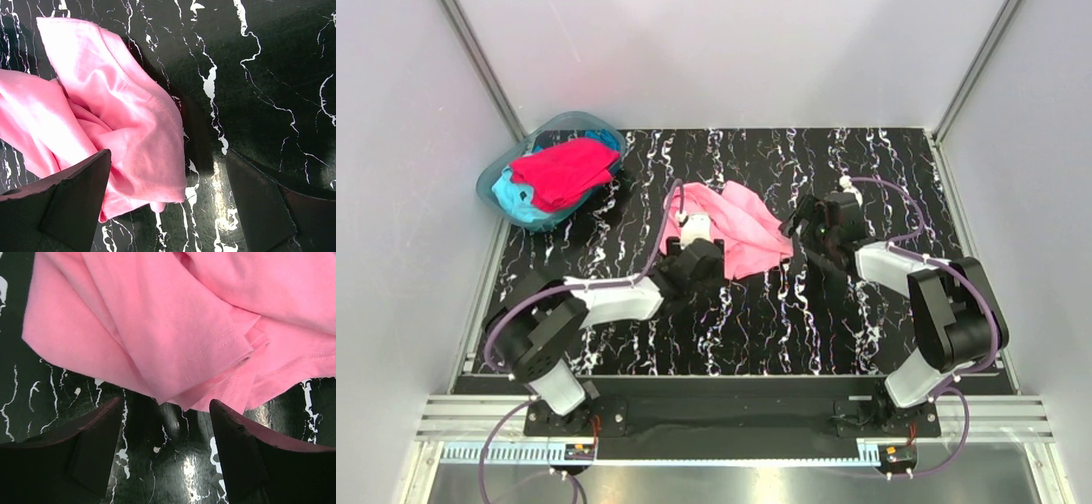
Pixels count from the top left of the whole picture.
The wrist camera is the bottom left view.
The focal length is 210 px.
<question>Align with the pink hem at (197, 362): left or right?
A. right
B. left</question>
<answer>A</answer>
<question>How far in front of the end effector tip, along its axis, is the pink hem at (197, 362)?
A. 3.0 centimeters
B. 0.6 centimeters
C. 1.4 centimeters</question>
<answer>A</answer>
